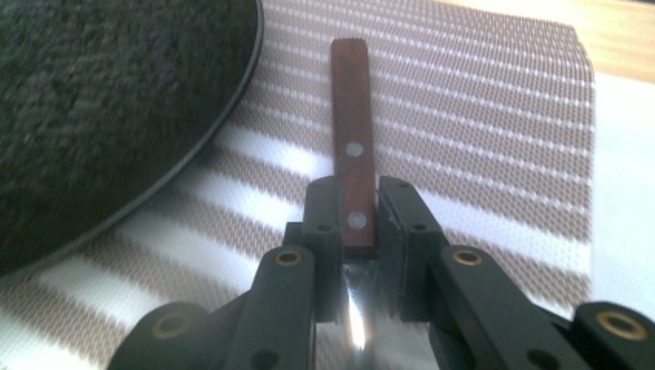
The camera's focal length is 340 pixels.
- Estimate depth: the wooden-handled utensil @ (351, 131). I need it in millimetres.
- The depth is 102 mm.
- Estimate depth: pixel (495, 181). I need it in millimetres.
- The depth is 118 mm.
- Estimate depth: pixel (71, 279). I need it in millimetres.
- The depth is 105 mm.
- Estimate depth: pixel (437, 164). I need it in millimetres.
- The depth is 122 mm.
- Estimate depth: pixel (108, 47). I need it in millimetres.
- The depth is 149 mm.
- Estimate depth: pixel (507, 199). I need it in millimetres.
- The depth is 114 mm.
